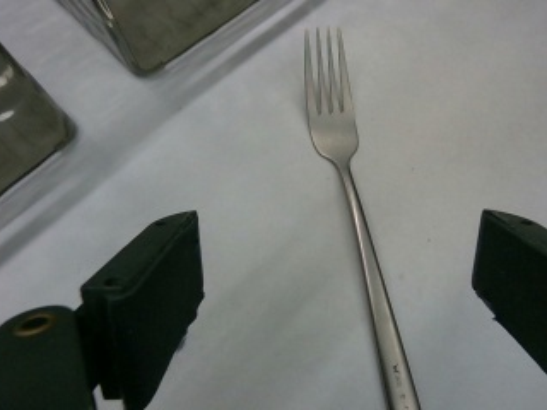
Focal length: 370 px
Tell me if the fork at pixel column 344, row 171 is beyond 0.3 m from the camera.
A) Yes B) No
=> B
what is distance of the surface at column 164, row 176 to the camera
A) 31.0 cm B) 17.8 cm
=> B
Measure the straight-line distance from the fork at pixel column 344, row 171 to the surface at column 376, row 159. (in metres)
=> 0.019 m
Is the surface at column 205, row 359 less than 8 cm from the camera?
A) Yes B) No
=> B
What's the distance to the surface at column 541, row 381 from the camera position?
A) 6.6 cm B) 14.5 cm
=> B
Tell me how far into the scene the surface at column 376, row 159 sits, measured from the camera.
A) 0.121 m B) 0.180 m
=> B
